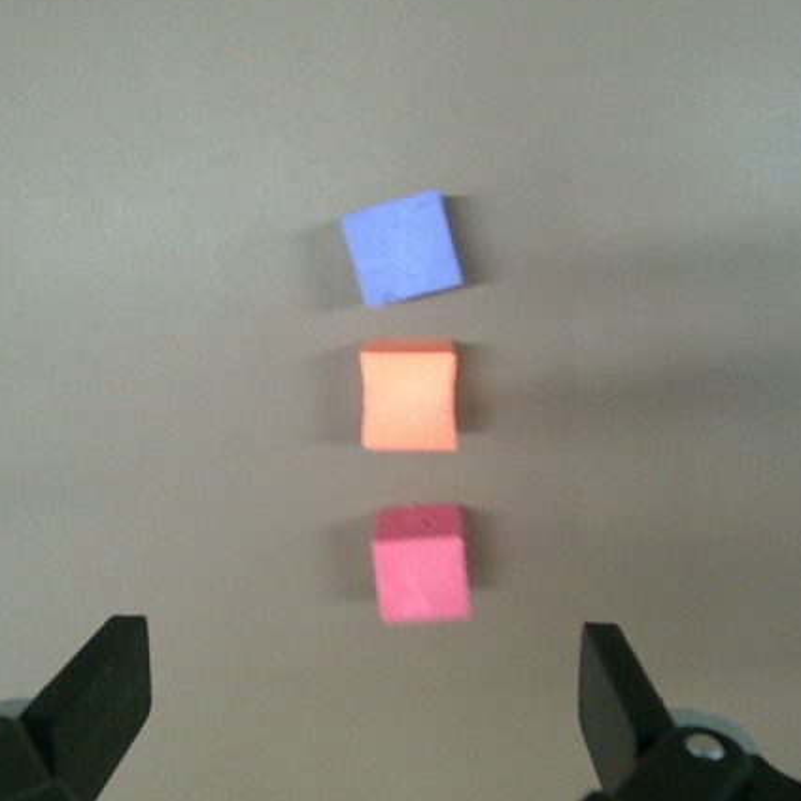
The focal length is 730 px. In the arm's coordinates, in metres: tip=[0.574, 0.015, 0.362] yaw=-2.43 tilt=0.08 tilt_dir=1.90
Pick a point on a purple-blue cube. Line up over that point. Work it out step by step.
Purple-blue cube: at (399, 238)
Going straight down, the gripper lands at: (411, 403)
Offset right in the image: about -0.005 m
Offset up in the image: about 0.105 m
Image right, in the arm's axes = (cos(yaw), sin(yaw)) = (cos(-2.43), sin(-2.43)) = (-0.757, -0.653)
Image up, in the arm's axes = (-sin(yaw), cos(yaw)) = (0.653, -0.757)
Move = offset right * image right + offset up * image up = -0.005 * (-0.757, -0.653) + 0.105 * (0.653, -0.757) = (0.072, -0.076) m
New position = tip + move = (0.574, 0.015) + (0.072, -0.076) = (0.646, -0.061) m
Length of the move = sqrt(0.072^2 + (-0.076)^2) = 0.105 m
Already lined up (within 0.02 m)? 0.105 >= 0.02, so no
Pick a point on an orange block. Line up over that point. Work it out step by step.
Orange block: at (409, 374)
Going straight down, the gripper lands at: (411, 403)
Offset right in the image: about -0.001 m
Offset up in the image: about 0.019 m
Image right, in the arm's axes = (cos(yaw), sin(yaw)) = (cos(-2.43), sin(-2.43)) = (-0.757, -0.653)
Image up, in the arm's axes = (-sin(yaw), cos(yaw)) = (0.653, -0.757)
Move = offset right * image right + offset up * image up = -0.001 * (-0.757, -0.653) + 0.019 * (0.653, -0.757) = (0.013, -0.014) m
New position = tip + move = (0.574, 0.015) + (0.013, -0.014) = (0.587, 0.001) m
Length of the move = sqrt(0.013^2 + (-0.014)^2) = 0.019 m
Already lined up (within 0.02 m)? 0.019 < 0.02, so yes
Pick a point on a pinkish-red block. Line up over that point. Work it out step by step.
Pinkish-red block: at (420, 573)
Going straight down, the gripper lands at: (411, 403)
Offset right in the image: about 0.004 m
Offset up in the image: about -0.115 m
Image right, in the arm's axes = (cos(yaw), sin(yaw)) = (cos(-2.43), sin(-2.43)) = (-0.757, -0.653)
Image up, in the arm's axes = (-sin(yaw), cos(yaw)) = (0.653, -0.757)
Move = offset right * image right + offset up * image up = 0.004 * (-0.757, -0.653) + (-0.115) * (0.653, -0.757) = (-0.078, 0.084) m
New position = tip + move = (0.574, 0.015) + (-0.078, 0.084) = (0.496, 0.099) m
Length of the move = sqrt((-0.078)^2 + 0.084^2) = 0.115 m
Already lined up (within 0.02 m)? 0.115 >= 0.02, so no
